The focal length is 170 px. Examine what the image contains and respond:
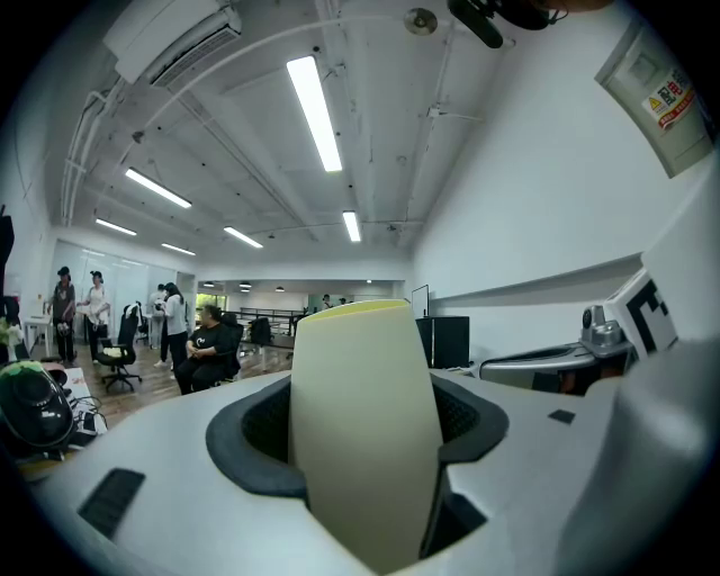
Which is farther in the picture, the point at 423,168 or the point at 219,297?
the point at 219,297

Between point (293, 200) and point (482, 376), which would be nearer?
point (482, 376)

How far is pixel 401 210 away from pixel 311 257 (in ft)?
9.759

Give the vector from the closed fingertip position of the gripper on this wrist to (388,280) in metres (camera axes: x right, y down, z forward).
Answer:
(0.778, -0.220, 4.646)

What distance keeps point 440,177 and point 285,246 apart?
4.614 meters

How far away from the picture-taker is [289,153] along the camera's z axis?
1.995 meters

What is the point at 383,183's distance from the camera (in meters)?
2.554

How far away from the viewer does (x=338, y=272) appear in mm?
4875

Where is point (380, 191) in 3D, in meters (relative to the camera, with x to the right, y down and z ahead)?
(0.349, -1.665, 2.747)

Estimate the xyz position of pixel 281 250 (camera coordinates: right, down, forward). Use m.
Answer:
(-2.494, -1.148, 5.028)

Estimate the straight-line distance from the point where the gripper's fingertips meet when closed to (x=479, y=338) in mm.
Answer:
2058

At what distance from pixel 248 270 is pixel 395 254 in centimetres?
468.0

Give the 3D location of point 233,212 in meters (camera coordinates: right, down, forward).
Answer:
(-3.225, -1.892, 3.518)

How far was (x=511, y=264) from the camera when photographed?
3.391 ft

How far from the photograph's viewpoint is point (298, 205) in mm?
3232

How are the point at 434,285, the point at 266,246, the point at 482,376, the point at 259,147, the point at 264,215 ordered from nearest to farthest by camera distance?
the point at 482,376, the point at 259,147, the point at 434,285, the point at 264,215, the point at 266,246

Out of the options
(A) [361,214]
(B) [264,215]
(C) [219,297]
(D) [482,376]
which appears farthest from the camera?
(C) [219,297]

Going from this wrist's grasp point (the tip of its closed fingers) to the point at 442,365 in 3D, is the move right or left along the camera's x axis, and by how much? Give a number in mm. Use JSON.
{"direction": "right", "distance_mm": 731}

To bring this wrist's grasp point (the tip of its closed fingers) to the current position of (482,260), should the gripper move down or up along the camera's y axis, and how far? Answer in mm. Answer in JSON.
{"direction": "up", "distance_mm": 307}

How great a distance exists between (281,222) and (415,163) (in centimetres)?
361.5

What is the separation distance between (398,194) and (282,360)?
4275mm

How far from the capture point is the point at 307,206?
11.059 feet

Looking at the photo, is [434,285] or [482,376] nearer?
[482,376]

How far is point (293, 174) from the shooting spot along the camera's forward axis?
2.446 meters

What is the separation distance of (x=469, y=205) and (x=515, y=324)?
130.0cm

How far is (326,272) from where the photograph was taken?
4902mm

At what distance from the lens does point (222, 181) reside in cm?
246.3
